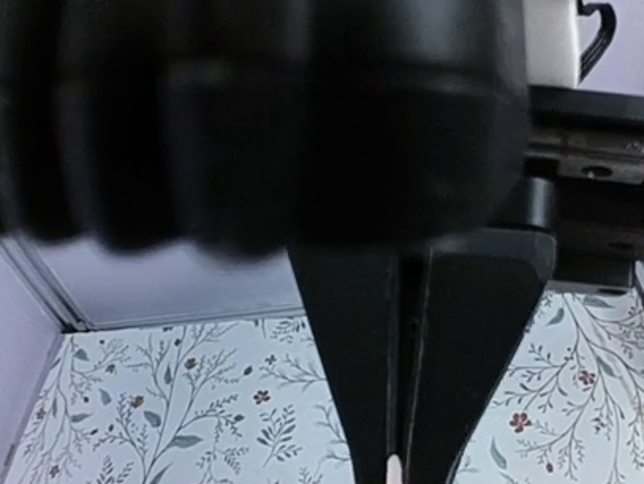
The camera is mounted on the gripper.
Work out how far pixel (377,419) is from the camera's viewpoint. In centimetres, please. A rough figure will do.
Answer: Roughly 10 cm.
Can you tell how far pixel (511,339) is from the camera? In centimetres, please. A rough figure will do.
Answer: Roughly 8 cm.
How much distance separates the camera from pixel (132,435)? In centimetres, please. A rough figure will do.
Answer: Roughly 52 cm.
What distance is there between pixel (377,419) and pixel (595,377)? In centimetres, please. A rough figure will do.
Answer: Roughly 42 cm.
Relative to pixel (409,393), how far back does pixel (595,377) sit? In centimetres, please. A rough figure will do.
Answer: Roughly 34 cm.
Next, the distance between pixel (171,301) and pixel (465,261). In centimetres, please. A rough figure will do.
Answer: Roughly 64 cm.
